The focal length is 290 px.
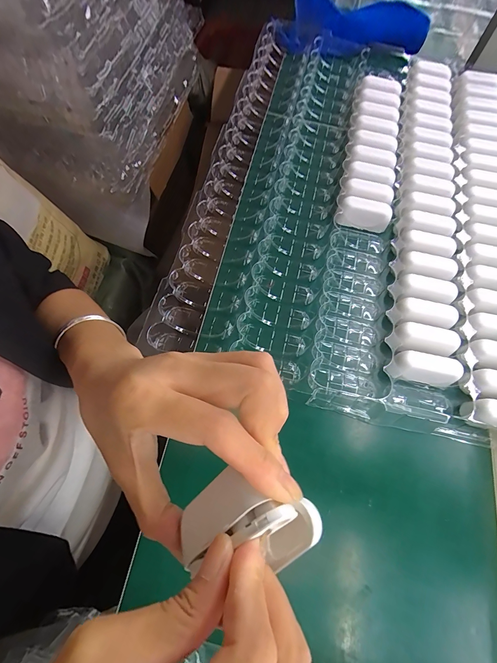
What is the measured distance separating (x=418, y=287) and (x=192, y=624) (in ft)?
1.07

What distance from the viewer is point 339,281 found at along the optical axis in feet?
1.10

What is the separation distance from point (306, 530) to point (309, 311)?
0.735ft

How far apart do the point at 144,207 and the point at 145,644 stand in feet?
3.34

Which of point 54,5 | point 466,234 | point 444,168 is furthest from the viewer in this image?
point 54,5

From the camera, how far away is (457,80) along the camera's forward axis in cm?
47.6

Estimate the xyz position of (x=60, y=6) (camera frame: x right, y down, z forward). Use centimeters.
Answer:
(-28.9, -49.7, 51.8)

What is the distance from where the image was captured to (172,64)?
2.972 feet

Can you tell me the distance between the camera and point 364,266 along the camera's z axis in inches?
13.76

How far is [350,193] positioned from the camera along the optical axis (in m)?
0.36

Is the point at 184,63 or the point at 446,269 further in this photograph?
the point at 184,63

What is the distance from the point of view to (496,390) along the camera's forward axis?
26.4 centimetres

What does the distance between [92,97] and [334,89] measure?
1.445ft

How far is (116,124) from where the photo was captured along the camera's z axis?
2.347 ft

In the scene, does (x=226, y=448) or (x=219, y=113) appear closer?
(x=226, y=448)

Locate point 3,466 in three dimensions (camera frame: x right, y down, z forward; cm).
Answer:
(-17.3, 9.7, 20.7)

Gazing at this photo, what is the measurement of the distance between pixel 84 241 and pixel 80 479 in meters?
0.76

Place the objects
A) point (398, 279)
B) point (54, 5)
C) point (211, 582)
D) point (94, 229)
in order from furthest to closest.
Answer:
point (94, 229) > point (54, 5) > point (398, 279) > point (211, 582)

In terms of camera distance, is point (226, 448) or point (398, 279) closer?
point (226, 448)

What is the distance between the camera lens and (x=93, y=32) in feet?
1.99

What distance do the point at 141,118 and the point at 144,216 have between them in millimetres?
239

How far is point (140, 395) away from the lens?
13.0 cm

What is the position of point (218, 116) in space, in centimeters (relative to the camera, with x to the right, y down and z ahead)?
(-8.9, -64.5, 97.0)
